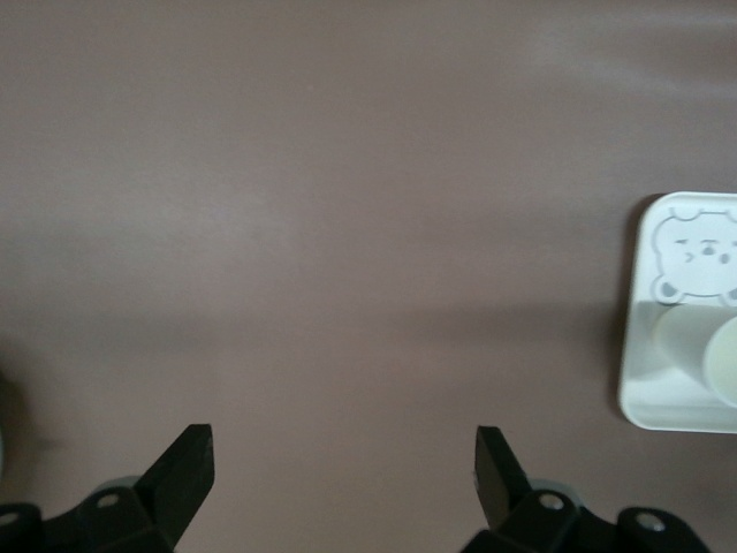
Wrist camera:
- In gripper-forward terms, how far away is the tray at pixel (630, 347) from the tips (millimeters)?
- 251 mm
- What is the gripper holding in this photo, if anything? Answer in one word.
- Nothing
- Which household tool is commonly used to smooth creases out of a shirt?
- A clothes iron
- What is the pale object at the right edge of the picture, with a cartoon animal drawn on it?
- A white tray with rounded corners
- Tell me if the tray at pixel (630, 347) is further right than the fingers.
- yes
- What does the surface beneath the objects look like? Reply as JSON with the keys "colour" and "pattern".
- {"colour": "greyish brown", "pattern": "plain"}
